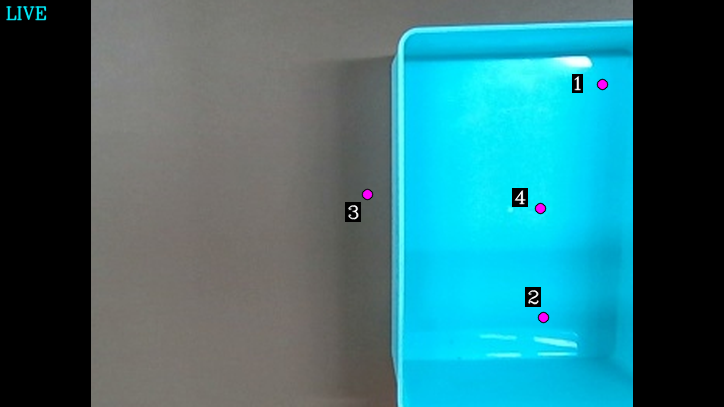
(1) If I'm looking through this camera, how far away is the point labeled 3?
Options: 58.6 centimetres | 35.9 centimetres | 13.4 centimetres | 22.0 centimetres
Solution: 58.6 centimetres
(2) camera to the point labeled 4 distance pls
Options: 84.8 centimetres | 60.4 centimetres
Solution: 60.4 centimetres
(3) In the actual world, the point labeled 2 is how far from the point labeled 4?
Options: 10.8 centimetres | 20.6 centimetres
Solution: 10.8 centimetres
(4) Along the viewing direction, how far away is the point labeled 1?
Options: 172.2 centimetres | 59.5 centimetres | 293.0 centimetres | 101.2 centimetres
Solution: 59.5 centimetres
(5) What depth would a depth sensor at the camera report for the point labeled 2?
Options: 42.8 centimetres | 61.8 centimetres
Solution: 61.8 centimetres
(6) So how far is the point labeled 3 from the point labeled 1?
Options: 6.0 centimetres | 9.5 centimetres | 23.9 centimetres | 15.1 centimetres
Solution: 23.9 centimetres
